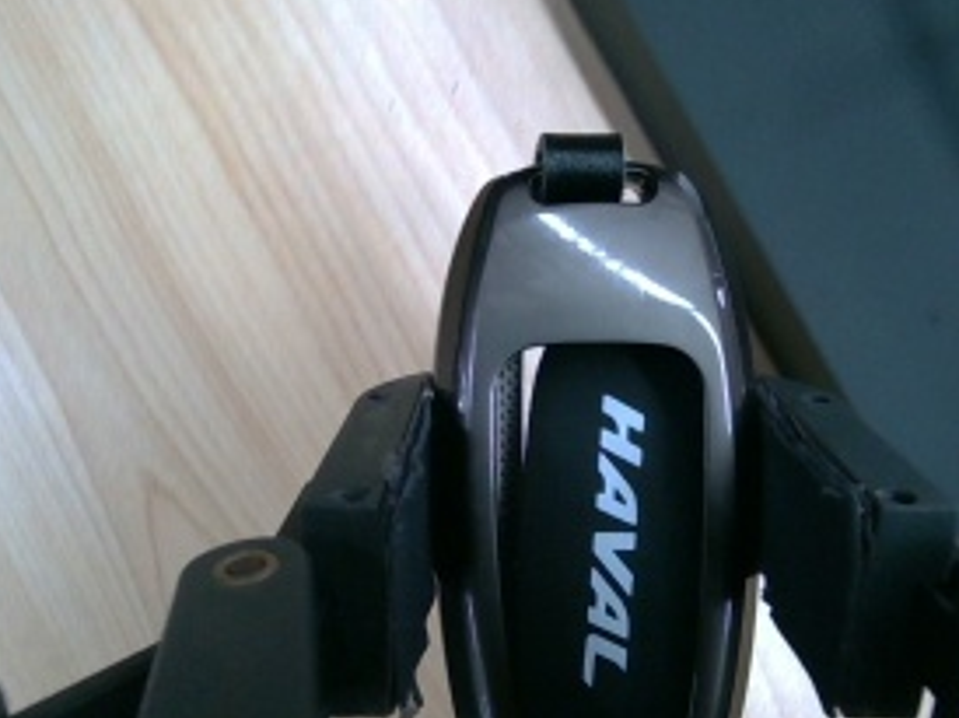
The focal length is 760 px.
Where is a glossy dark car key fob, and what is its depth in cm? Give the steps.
Position in the image: (593, 366)
Endpoints: (444, 475), (734, 470)
Size in the image = √((734 - 444)² + (475 - 470)²) = 290 px
Real size ≈ 3.3 cm
Depth = focal length × real size / size in the image = 760 × 3.3 / 290 = 8.6 cm
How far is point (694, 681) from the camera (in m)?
0.088
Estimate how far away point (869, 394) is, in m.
0.222
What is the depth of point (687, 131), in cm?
20.6
